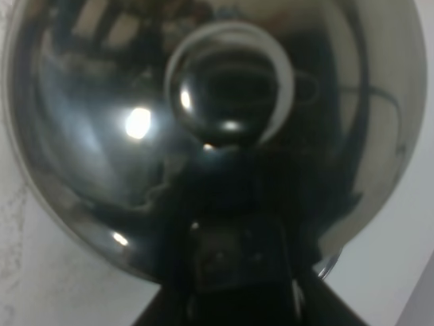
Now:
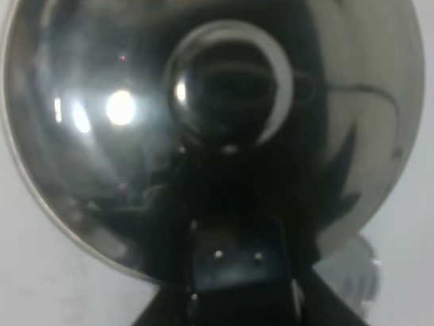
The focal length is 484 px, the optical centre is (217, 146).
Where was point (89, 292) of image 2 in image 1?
[25, 246]
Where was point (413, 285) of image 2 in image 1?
[365, 256]
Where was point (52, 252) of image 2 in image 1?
out of view
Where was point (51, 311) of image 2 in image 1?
out of view
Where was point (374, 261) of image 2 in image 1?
hidden
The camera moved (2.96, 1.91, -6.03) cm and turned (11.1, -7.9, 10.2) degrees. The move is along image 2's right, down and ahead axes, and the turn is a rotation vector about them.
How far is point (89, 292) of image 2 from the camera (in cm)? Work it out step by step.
Match in image 1: (25, 246)
Lens distortion: small
Corrected for the turn = (25, 246) rotated by (-11.1, 7.9, -10.2) degrees = (118, 370)
Disparity in y = 370 − 292 = 78 px
Pixels from centre = 370 − 146 = 224 px
Depth = (focal length × move down − pixels from centre × move ahead) / disparity = (484 × 1.91 − 224 × (-6.03)) / 78 = (924.44 − (-1350.72)) / 78 = 2275.16 / 78 = 29.2 cm
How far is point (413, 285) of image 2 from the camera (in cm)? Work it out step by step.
Match in image 1: (365, 256)
Lens distortion: small
Corrected for the turn = (365, 256) rotated by (-11.1, 7.9, -10.2) degrees = (483, 331)
Disparity in x = 483 − 413 = 70 px
Pixels from centre = 483 − 217 = 266 px
Depth = (focal length × move right − pixels from centre × move ahead) / disparity = (484 × 2.96 − 266 × (-6.03)) / 70 = (1432.64 − (-1603.98)) / 70 = 3036.62 / 70 = 43.4 cm
